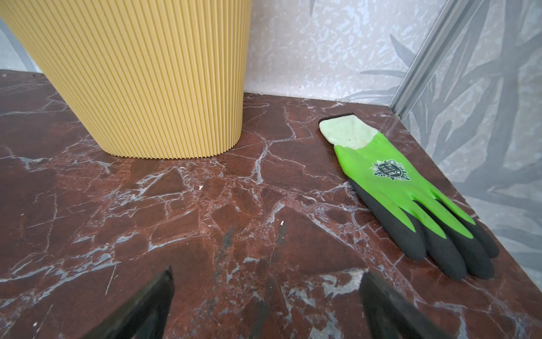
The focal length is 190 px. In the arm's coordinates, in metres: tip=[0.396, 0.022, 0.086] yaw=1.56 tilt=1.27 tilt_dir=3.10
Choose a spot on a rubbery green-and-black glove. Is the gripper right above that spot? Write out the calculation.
Rubbery green-and-black glove: at (389, 176)
Going straight down, the gripper lands at: (253, 317)
Offset right in the picture: about 0.167 m
Offset up in the picture: about 0.133 m
Picture right, in the arm's axes = (cos(yaw), sin(yaw)) = (cos(1.56), sin(1.56)) = (0.011, 1.000)
Picture up, in the arm's axes = (-sin(yaw), cos(yaw)) = (-1.000, 0.011)
Move = offset right * picture right + offset up * picture up = 0.167 * (0.011, 1.000) + 0.133 * (-1.000, 0.011) = (-0.131, 0.168) m
Target = tip + move = (0.396, 0.022) + (-0.131, 0.168) = (0.265, 0.190) m
Length of the move = sqrt((-0.131)^2 + 0.168^2) = 0.213 m
Lined up (within 0.02 m)? 0.213 >= 0.02, so no
